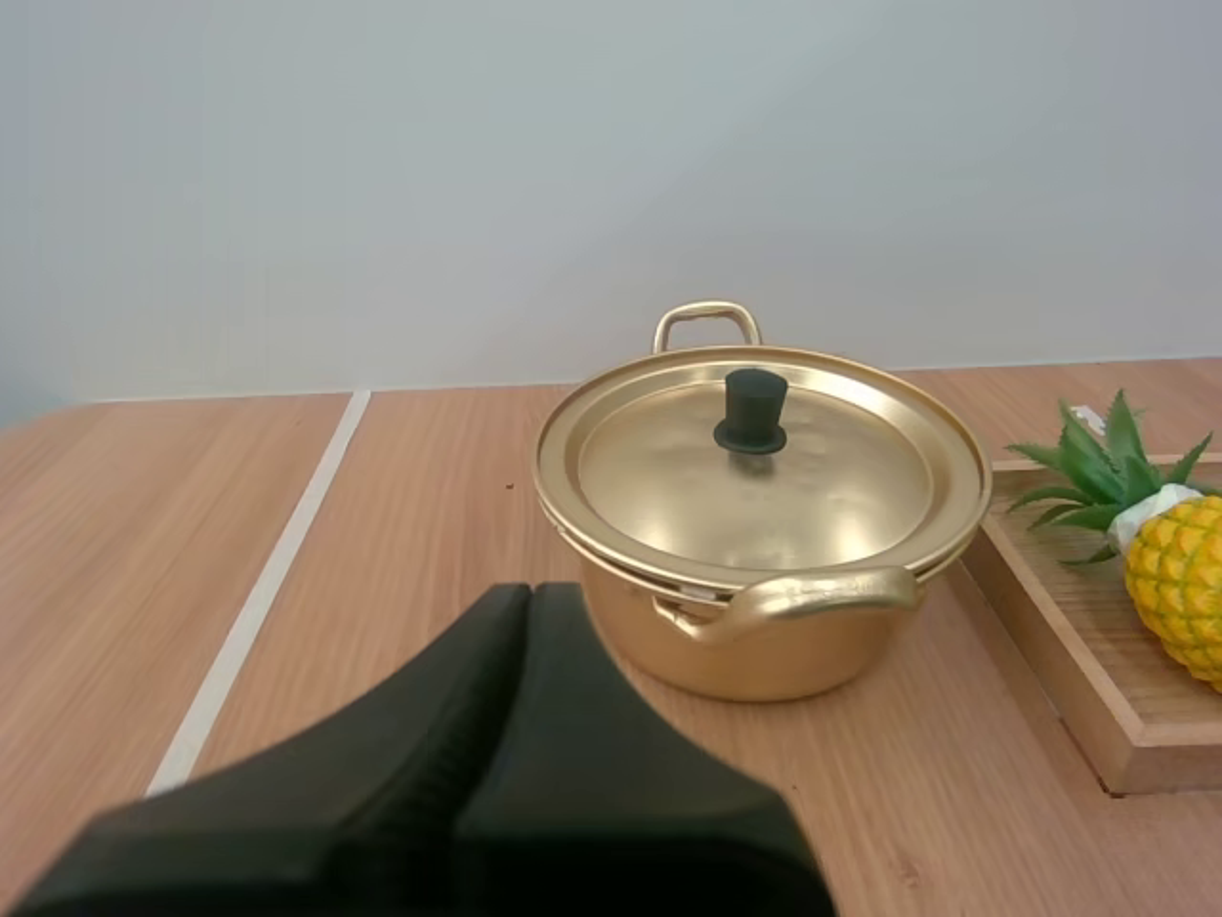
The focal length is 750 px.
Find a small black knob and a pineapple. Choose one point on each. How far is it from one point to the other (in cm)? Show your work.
Small black knob: pixel (755, 409), depth: about 26.8 cm
Pineapple: pixel (1184, 583), depth: about 25.0 cm
Gap across the image: about 15.6 cm
Depth gap = 26.8 - 25.0 = 1.8 cm
Total distance = sqrt(gap across the image^2 + depth gap^2) = sqrt(15.6^2 + 1.8^2) = 15.7 cm
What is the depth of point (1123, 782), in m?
0.235
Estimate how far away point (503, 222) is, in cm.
43.4
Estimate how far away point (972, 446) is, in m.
0.280
